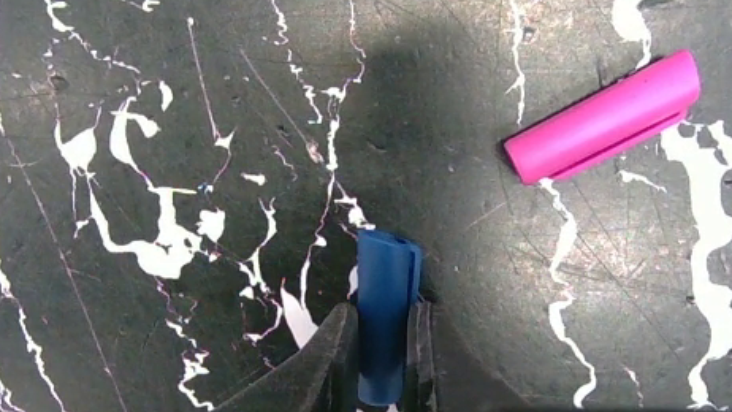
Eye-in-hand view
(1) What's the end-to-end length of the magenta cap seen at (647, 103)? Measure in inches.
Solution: It's about 1.6 inches long.
